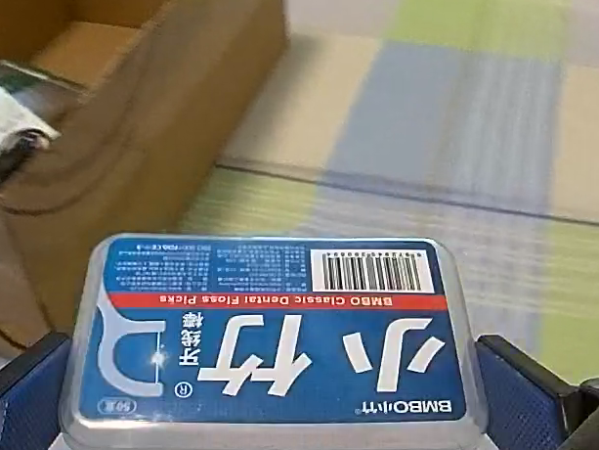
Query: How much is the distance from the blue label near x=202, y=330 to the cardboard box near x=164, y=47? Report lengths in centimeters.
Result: I get 26.7cm.
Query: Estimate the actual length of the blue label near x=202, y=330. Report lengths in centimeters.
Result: Looks like 6.7cm.
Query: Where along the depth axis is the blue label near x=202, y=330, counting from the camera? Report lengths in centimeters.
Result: 13.0cm, roughly.
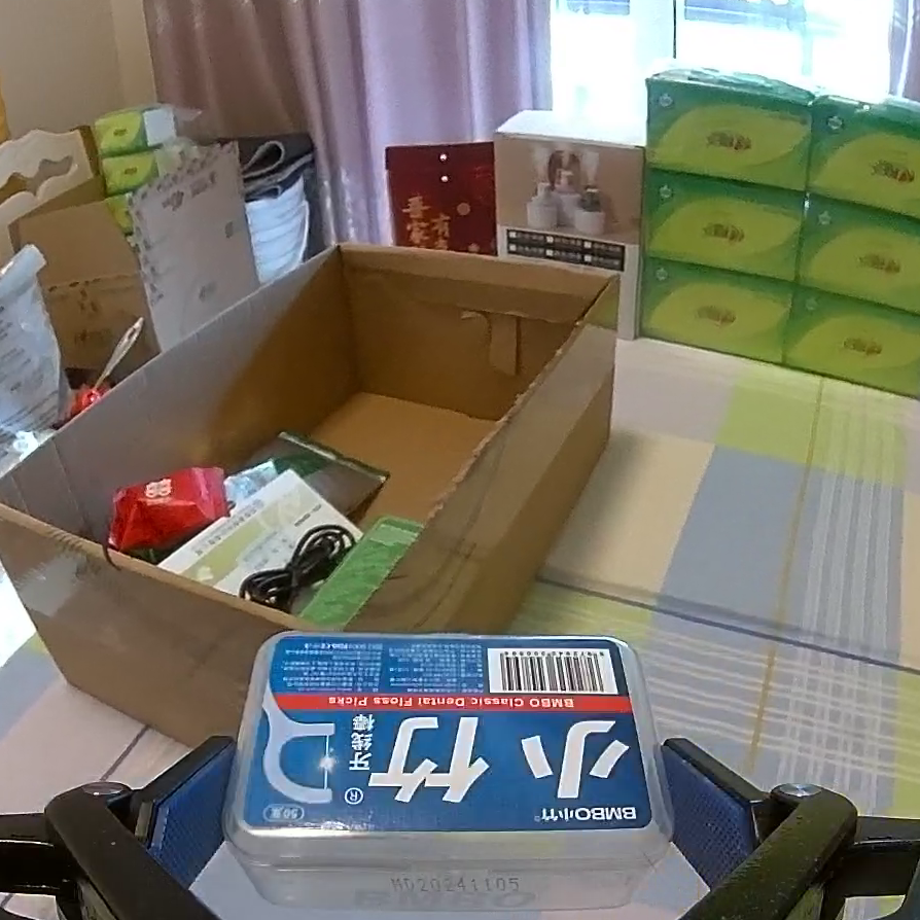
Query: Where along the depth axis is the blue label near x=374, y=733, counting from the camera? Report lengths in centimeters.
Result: 13.0cm, roughly.
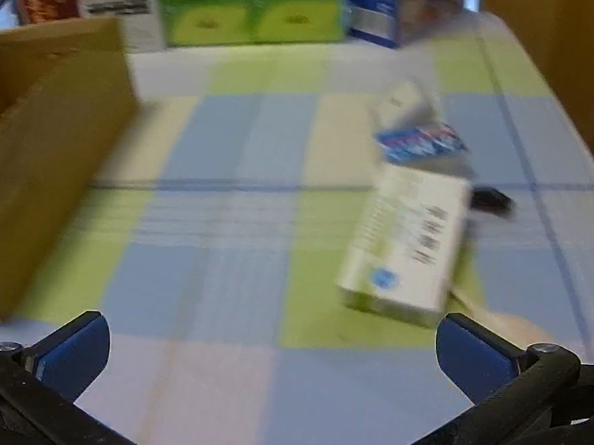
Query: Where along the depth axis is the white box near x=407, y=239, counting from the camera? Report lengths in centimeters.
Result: 35.3cm, roughly.
